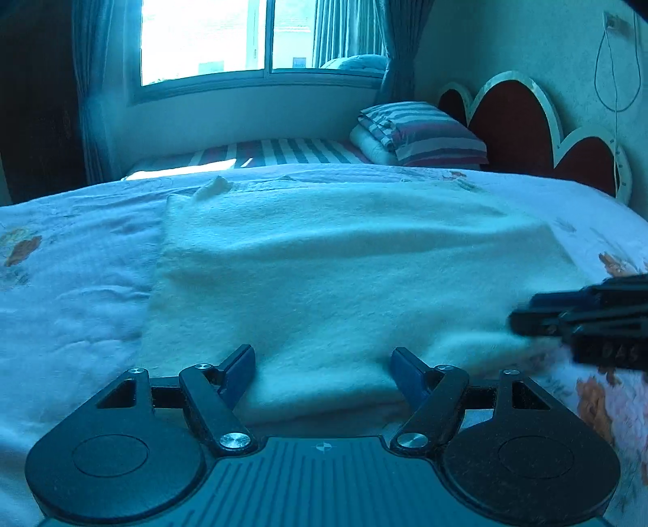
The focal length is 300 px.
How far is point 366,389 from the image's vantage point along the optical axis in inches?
5.11

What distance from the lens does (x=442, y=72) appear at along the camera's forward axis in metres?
1.586

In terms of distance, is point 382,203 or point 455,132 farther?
point 455,132

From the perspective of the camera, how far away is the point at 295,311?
184mm

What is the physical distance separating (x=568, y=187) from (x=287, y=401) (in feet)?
2.585

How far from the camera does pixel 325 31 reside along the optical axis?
2392 mm

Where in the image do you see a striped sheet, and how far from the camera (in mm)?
(280, 152), 1528 mm

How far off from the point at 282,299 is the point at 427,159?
127.9 cm

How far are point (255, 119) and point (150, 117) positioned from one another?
67.4 centimetres

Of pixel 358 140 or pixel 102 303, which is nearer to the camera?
pixel 102 303

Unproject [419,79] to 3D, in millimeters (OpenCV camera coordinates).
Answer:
(623, -1323, 1606)

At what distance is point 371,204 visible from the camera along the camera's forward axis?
28.7 centimetres

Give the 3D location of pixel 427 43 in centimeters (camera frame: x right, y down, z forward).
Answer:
(67.5, -154.5, 144.9)

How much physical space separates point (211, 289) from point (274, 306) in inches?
1.81

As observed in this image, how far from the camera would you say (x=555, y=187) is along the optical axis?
1.654 ft

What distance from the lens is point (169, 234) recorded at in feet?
0.775

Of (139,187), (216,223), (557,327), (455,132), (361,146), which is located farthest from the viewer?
(361,146)

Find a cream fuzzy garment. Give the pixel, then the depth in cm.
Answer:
(344, 276), 20.6 cm

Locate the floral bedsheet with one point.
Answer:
(73, 283)

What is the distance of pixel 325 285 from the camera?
20.0cm

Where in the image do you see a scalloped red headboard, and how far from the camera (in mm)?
(522,121), 1103 mm
